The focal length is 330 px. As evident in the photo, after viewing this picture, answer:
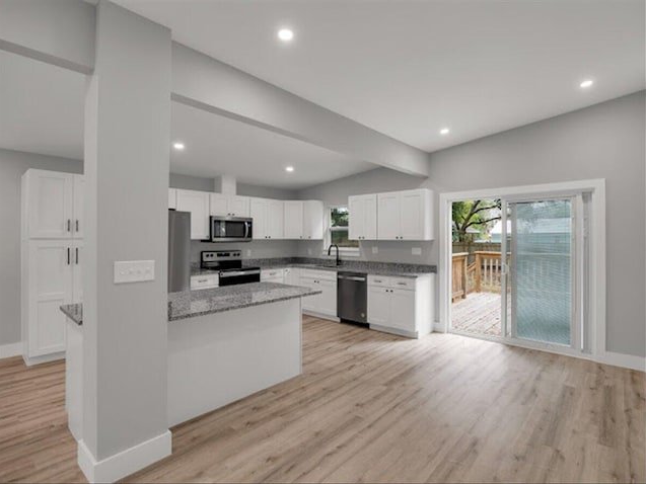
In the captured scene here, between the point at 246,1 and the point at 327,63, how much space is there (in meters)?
0.79

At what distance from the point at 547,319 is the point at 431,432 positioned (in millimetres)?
2654

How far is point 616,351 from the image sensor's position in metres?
3.48

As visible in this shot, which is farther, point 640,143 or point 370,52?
point 640,143

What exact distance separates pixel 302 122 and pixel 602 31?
2.25 meters

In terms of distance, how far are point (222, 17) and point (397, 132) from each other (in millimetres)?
2544

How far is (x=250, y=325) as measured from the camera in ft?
9.28

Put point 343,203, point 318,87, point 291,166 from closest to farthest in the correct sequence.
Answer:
1. point 318,87
2. point 291,166
3. point 343,203

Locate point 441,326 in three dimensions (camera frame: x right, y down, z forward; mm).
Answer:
(1745, 1244, 4779)

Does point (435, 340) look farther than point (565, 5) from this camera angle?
Yes

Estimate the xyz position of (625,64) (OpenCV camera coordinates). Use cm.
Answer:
(232, -137, 250)

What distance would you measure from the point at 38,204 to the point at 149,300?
2.61m

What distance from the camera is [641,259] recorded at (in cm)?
325

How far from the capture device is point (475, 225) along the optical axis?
7.33m

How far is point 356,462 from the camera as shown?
198 centimetres

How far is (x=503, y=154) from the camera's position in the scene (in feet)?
13.8

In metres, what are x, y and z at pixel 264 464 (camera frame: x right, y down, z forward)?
(-0.36, 1.35, 1.97)

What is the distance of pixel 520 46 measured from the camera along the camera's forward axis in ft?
7.85

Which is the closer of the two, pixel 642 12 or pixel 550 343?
pixel 642 12

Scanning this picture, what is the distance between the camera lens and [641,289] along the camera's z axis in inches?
129

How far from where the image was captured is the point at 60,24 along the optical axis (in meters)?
1.70

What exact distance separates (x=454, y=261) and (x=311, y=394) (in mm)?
4642

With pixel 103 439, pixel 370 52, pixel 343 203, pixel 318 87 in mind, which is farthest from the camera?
pixel 343 203
